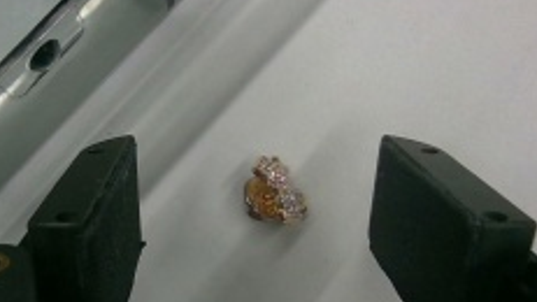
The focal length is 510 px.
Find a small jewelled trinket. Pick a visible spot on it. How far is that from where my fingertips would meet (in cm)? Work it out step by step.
Where the fingertips would meet: pixel (266, 206), depth ≈ 11.2 cm
Small jewelled trinket: pixel (275, 191), depth ≈ 11.8 cm
Forward = object depth - fingertip depth = 11.8 - 11.2 = 0.6 cm
Right of the fingertips ≈ 0.3 cm
Down from the fingertips ≈ -0.3 cm
Straight-line distance = √(forward² + right² + down²) = √(0.6² + 0.3² + (-0.3)²) = 0.7 cm
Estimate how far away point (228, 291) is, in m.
0.119
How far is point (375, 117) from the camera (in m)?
0.124
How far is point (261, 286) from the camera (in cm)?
11.9
